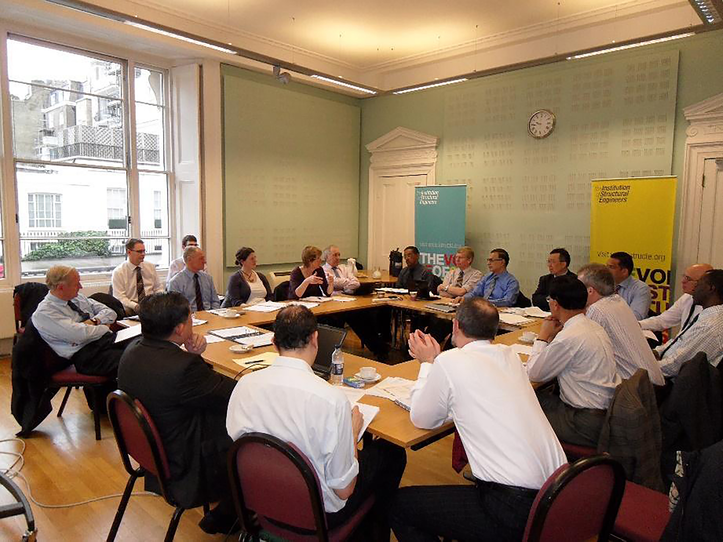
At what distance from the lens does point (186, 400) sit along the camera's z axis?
2.10 m

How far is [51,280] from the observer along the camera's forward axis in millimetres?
3531

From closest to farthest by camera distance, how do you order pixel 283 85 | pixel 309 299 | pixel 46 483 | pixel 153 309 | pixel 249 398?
pixel 249 398
pixel 153 309
pixel 46 483
pixel 309 299
pixel 283 85

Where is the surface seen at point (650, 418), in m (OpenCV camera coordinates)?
(1.33, 0.68, 2.30)

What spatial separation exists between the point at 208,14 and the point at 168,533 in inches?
237

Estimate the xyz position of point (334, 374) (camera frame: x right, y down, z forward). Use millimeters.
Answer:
(-149, 571, 2748)

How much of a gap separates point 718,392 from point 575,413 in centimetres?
70

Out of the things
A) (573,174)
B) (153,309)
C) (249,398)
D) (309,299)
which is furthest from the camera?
(573,174)

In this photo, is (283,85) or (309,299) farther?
(283,85)

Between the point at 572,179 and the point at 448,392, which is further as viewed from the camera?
the point at 572,179

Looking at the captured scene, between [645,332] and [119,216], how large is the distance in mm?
6274

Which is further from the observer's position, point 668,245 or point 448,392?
point 668,245

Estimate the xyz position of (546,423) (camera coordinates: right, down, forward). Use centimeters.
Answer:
(68, 56, 184)

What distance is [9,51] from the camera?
18.5 feet

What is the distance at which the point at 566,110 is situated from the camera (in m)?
6.52

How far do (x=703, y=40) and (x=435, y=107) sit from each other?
11.7 feet

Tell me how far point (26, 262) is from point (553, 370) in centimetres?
602

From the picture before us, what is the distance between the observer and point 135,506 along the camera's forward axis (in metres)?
2.85

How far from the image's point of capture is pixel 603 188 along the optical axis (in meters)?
5.98

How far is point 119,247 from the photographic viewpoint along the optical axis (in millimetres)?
6688

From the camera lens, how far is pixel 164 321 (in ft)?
7.21

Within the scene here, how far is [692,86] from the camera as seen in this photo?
219 inches

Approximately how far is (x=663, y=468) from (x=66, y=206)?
663cm
